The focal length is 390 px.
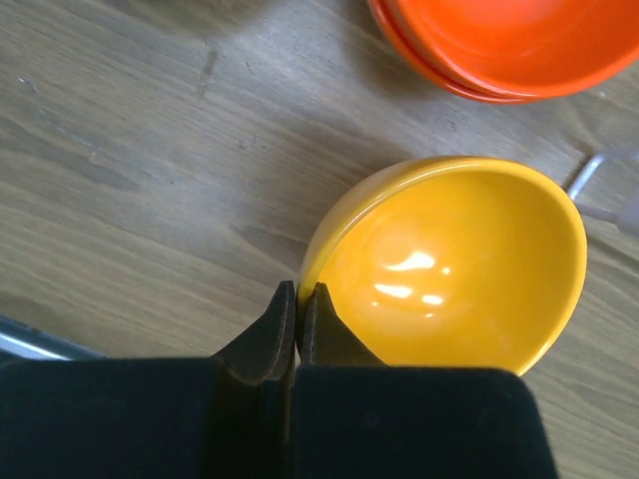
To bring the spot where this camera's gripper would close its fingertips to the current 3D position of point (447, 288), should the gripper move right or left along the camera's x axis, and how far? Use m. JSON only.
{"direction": "right", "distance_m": 0.066}

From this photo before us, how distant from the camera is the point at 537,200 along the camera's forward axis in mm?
139

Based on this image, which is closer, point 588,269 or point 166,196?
point 166,196

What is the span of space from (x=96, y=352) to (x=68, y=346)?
1.5 centimetres

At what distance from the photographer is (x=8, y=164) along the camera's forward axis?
18.7cm

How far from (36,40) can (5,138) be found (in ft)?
0.157

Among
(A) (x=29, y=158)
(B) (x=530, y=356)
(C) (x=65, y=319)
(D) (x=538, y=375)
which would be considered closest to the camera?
(B) (x=530, y=356)

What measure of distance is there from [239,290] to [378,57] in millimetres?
139

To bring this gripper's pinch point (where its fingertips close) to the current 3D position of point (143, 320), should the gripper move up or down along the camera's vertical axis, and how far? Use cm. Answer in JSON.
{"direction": "down", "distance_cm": 2.4}

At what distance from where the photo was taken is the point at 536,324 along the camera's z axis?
16.5 centimetres

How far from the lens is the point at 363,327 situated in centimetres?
17.8

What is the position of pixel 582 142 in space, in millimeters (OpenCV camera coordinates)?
(137, -54, 203)

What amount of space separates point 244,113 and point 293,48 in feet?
0.123

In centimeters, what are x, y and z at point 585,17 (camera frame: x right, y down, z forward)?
(9.5, -8.1, 13.9)

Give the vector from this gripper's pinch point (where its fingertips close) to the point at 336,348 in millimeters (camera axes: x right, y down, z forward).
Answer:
(10, 4, -64)

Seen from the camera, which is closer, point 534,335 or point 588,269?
point 534,335

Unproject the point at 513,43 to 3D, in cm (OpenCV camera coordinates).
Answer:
(7.2, -7.5, 14.5)

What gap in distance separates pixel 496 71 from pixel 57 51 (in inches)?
7.30

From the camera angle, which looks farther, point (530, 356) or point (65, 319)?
point (65, 319)

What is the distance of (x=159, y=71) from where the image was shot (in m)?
0.179

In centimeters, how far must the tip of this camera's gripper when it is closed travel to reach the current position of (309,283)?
2.5

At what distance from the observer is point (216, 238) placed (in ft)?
0.674

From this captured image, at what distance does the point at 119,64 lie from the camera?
177 mm

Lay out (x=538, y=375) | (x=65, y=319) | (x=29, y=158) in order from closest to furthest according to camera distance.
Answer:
(x=29, y=158)
(x=65, y=319)
(x=538, y=375)

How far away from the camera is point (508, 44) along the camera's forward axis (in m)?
0.145

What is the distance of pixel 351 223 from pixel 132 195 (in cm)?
13.0

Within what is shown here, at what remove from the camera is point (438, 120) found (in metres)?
0.194
